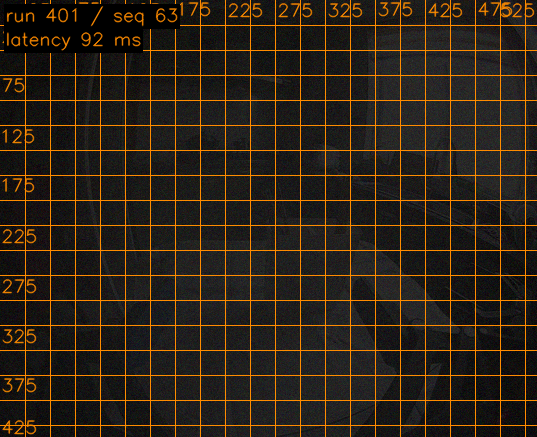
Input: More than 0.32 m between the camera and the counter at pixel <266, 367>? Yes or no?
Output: No
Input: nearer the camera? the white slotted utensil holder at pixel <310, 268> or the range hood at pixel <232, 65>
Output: The white slotted utensil holder is closer to the camera.
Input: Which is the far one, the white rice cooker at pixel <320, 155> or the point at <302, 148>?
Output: That's the point at <302, 148>.
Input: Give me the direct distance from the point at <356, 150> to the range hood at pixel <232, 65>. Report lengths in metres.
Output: About 1.42 m.
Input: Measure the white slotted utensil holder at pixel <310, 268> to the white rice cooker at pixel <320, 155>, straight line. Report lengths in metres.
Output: Roughly 1.47 m in a straight line.
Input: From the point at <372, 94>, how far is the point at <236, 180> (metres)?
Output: Around 1.47 m.
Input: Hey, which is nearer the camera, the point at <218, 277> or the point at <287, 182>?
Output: The point at <218, 277> is nearer.
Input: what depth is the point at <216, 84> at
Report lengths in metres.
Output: 1.73 m.
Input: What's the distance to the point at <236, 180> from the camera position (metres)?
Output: The point at <236, 180> sits about 1.81 m away.
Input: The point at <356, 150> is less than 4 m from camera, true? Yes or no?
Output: Yes
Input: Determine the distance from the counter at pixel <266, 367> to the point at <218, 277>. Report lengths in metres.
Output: Around 0.23 m, point to point.
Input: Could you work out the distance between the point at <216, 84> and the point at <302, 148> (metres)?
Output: They're about 1.11 m apart.
